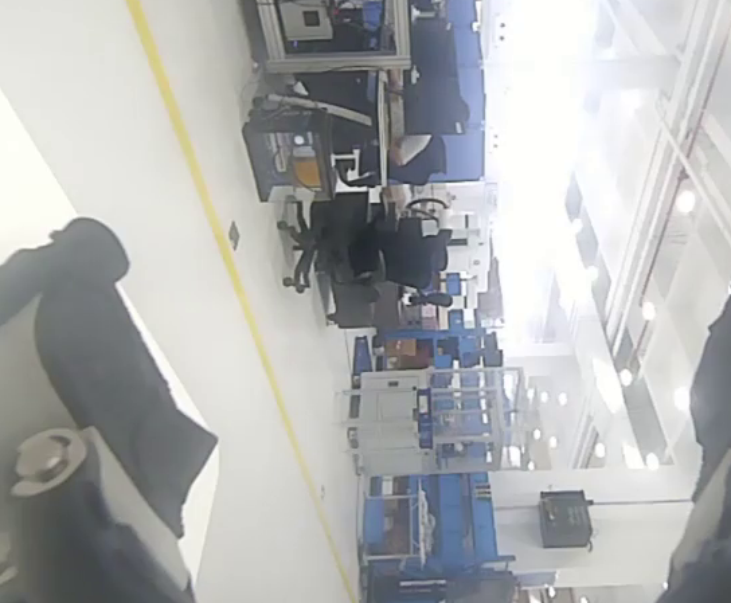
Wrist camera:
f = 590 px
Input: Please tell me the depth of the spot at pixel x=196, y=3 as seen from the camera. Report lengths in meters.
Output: Somewhere near 2.384 m.
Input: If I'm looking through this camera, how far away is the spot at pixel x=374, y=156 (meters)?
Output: The depth is 3.429 m.
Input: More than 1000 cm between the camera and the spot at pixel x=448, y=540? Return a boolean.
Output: false
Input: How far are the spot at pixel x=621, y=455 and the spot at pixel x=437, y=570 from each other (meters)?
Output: I get 2.310 m.
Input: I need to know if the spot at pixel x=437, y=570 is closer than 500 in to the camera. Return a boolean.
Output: true
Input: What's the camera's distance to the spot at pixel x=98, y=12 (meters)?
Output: 1.794 m or so.
